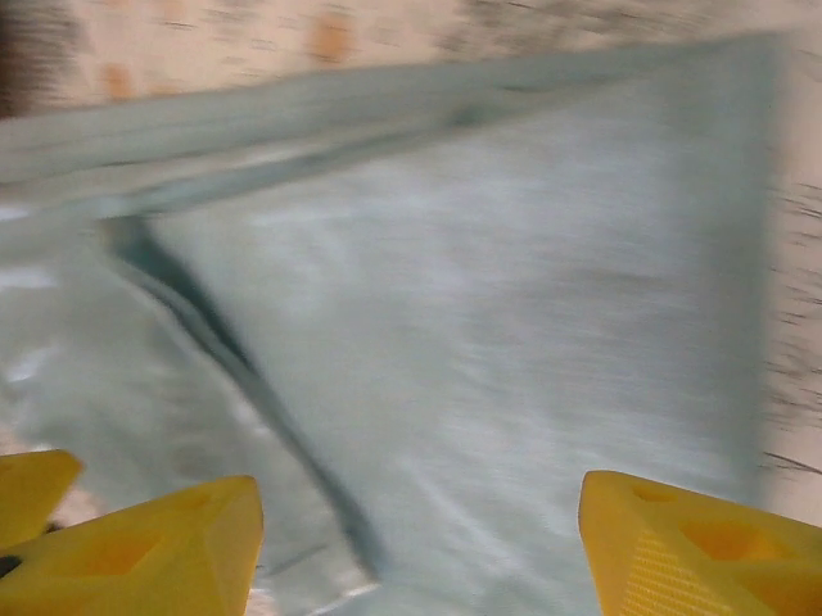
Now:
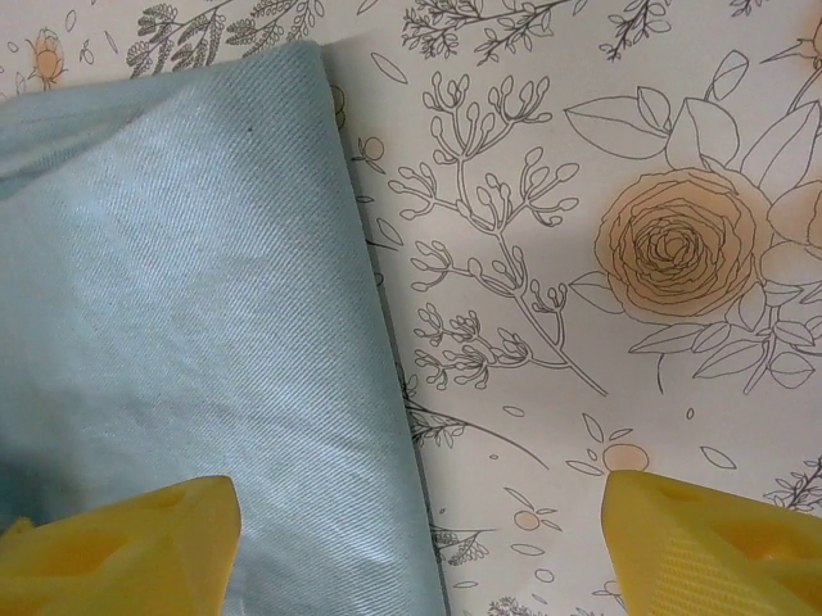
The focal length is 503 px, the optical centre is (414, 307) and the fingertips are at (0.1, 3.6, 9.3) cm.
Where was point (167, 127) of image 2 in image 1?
[581, 124]
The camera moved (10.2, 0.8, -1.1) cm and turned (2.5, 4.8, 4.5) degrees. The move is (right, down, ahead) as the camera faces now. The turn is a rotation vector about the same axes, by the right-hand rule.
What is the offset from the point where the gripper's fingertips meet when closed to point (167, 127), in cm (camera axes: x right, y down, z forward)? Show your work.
Match in image 1: (581, 124)
Lens distortion: small
With the camera's turn undone = (581, 124) rotated by (-2.5, -4.8, -4.5) degrees = (520, 142)
Disparity in x = 520 − 167 = 353 px
Pixels from centre = 520 − 414 = 106 px
Depth = (focal length × move right − pixels from centre × move ahead) ÷ disparity = (503 × 10.2 − 106 × (-1.1)) ÷ 353 = (5130.6 − (-116.6)) ÷ 353 = 5247.2 ÷ 353 = 14.9 cm
Right of the camera = (x − centre x) × depth ÷ focal length = (167 − 414) × 14.9 ÷ 503 = -7.3 cm
Down from the camera = (y − centre y) × depth ÷ focal length = (127 − 307) × 14.9 ÷ 503 = -5.3 cm
Offset = (right, down, depth) − fingertips = (-7.3, -5.3, 14.9) − (0.1, 3.6, 9.3) = (-7.4, -8.9, 5.6) cm
Is that point where the fingertips would close? no
